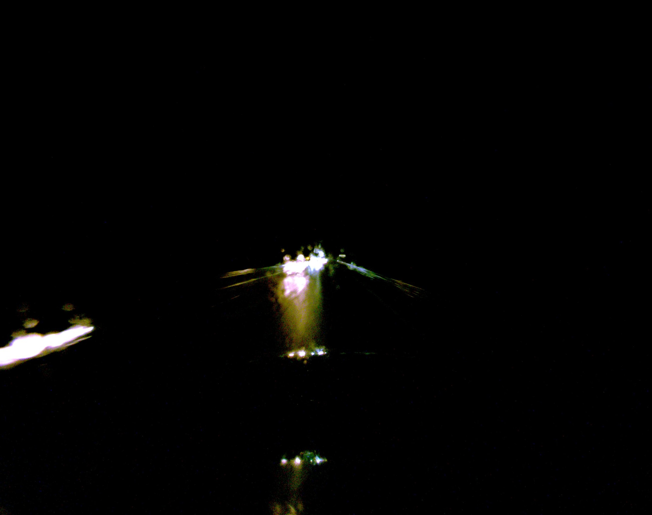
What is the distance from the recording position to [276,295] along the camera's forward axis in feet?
33.5

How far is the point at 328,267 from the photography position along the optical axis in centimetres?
7885

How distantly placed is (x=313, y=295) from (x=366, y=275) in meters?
8.42

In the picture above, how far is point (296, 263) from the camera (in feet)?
79.5

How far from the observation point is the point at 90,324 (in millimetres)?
2789

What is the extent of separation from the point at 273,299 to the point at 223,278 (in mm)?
3556

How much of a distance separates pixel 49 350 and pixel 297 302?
631 centimetres

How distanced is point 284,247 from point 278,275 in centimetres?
1400

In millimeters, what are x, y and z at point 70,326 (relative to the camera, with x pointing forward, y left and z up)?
(2672, 2846, -765)

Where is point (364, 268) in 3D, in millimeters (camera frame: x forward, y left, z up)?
(30466, -4219, -1493)

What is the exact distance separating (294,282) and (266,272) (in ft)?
9.78

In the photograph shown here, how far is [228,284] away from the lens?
18.9 feet

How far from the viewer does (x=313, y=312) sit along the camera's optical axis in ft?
23.1

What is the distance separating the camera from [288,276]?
24.0m

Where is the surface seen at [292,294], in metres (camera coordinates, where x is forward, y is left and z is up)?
(10.31, 1.61, -1.61)

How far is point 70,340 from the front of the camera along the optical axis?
2663 millimetres

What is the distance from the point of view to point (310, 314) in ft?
22.0
